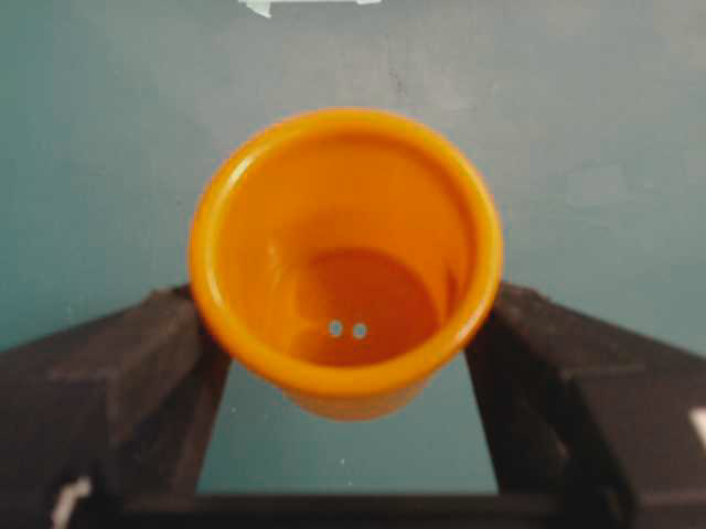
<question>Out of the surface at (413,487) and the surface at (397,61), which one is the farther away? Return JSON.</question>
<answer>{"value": "surface at (397,61)"}</answer>
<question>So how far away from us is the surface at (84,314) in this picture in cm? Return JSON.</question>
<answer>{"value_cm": 24.6}</answer>
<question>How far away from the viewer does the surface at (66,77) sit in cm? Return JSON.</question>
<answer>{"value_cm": 31.1}</answer>
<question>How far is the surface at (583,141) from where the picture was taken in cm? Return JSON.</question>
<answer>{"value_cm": 28.0}</answer>
